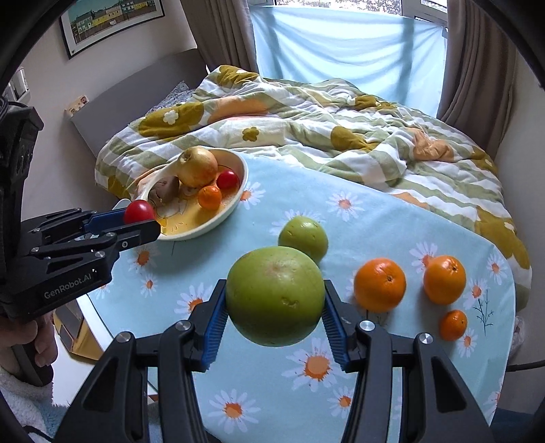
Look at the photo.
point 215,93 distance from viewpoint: 35.5 inches.
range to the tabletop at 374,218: 10.6 inches.
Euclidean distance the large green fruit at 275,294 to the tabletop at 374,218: 9.3 inches.
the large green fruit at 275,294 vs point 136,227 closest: The large green fruit at 275,294.
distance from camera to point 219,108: 30.9 inches.
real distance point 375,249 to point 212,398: 10.3 inches.
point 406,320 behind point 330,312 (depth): 4.0 inches.
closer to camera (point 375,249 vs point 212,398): Point 212,398.
